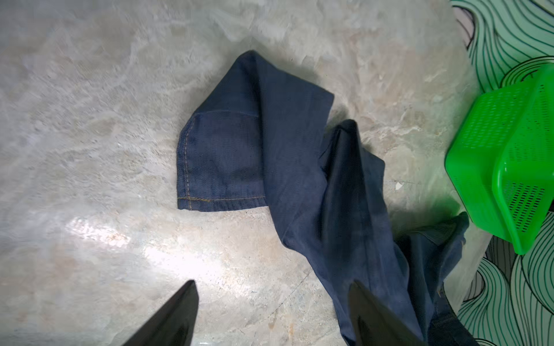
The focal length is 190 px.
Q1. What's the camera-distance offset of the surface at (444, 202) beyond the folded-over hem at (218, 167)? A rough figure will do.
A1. 24 centimeters.

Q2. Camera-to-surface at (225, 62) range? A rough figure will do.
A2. 21 centimeters.

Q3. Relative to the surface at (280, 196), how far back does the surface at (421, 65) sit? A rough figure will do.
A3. 12 centimeters.

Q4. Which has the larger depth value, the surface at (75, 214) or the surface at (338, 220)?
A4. The surface at (338, 220).

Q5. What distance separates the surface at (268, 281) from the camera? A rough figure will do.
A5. 28 centimeters.

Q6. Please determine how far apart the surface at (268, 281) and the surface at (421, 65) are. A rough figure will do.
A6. 43 centimeters.

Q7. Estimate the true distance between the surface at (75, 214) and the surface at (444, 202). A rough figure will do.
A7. 66 centimeters.

